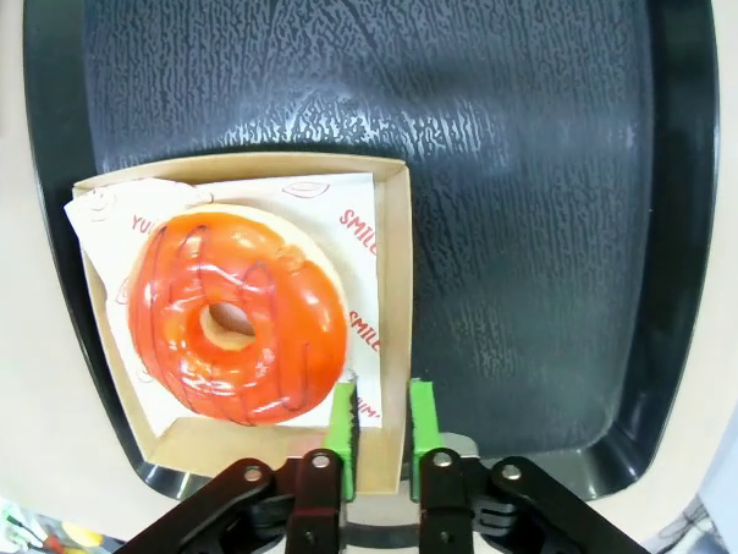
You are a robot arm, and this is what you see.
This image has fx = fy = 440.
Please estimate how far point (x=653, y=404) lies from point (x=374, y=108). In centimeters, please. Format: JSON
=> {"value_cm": 18.9}
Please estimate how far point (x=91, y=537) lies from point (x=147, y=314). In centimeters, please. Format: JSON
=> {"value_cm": 62.1}
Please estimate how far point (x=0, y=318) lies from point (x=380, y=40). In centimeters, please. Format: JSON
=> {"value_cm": 28.6}
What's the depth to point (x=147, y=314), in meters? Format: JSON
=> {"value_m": 0.148}
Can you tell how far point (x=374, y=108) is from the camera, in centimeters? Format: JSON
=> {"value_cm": 16.2}
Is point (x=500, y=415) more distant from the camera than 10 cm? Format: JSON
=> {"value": true}
